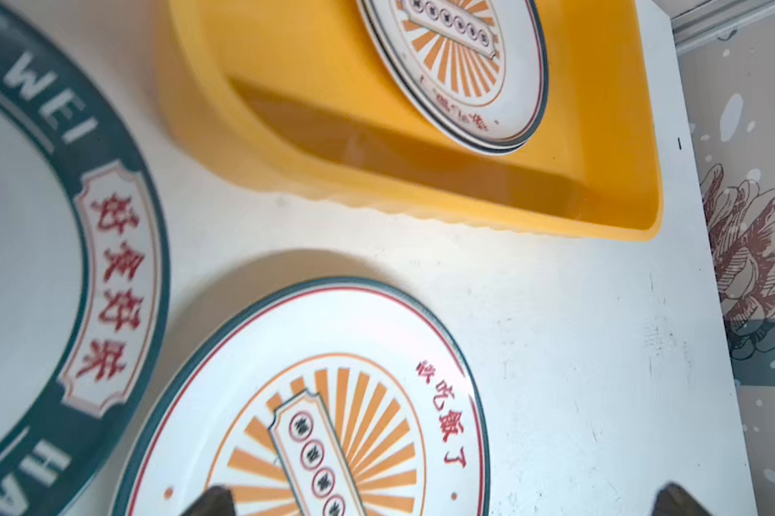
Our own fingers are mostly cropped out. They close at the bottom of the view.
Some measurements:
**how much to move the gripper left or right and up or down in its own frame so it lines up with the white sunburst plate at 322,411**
The gripper should go 5.3 cm to the left and 8.1 cm down.

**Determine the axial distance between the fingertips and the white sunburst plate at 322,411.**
That'd be 10.3 cm.

